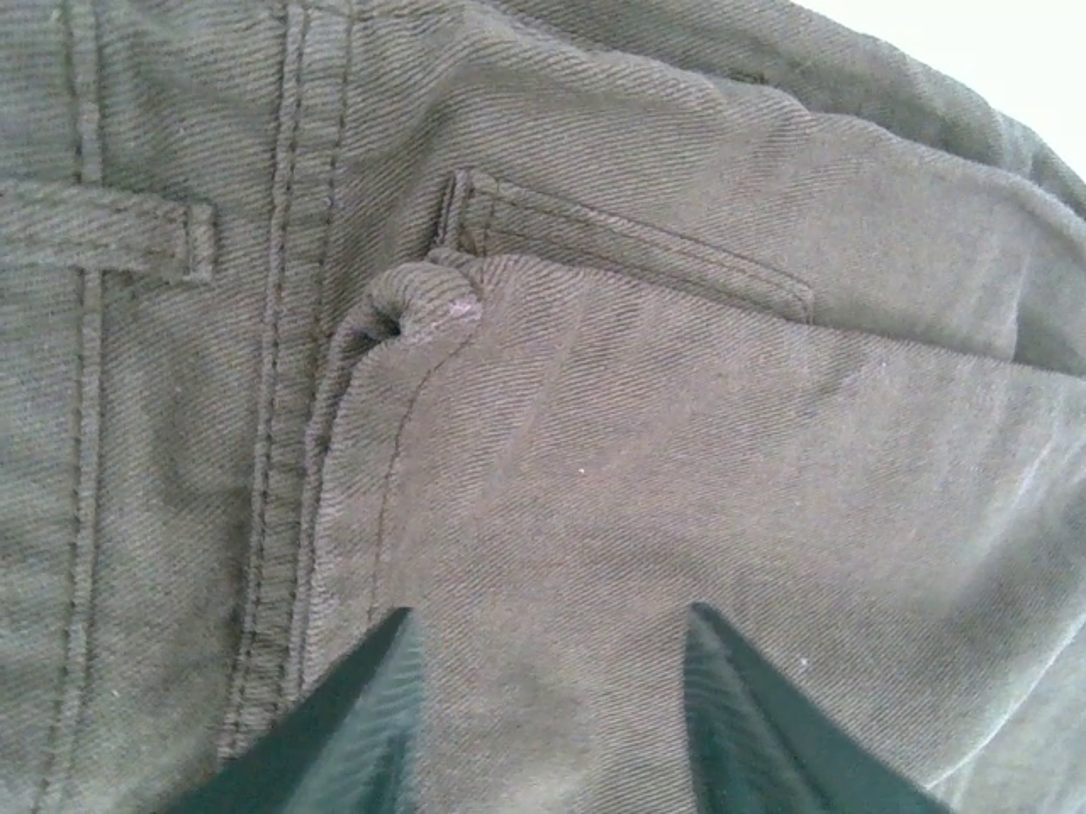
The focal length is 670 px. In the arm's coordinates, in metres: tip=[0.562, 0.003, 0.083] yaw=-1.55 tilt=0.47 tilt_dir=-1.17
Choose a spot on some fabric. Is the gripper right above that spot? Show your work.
Fabric: at (562, 424)
Spot straight below the gripper: (430, 485)
Error right in the image ≈ 0.033 m
Error up in the image ≈ 0.009 m
Image right, in the arm's axes = (cos(yaw), sin(yaw)) = (cos(-1.55), sin(-1.55)) = (0.021, -1.000)
Image up, in the arm's axes = (-sin(yaw), cos(yaw)) = (1.000, 0.021)
Move = error right * image right + error up * image up = 0.033 * (0.021, -1.000) + 0.009 * (1.000, 0.021) = (0.010, -0.033) m
Target = tip + move = (0.562, 0.003) + (0.010, -0.033) = (0.572, -0.030) m
Distance to move = sqrt(0.010^2 + (-0.033)^2) = 0.034 m
Lined up (within 0.02 m)? 0.034 >= 0.02, so no
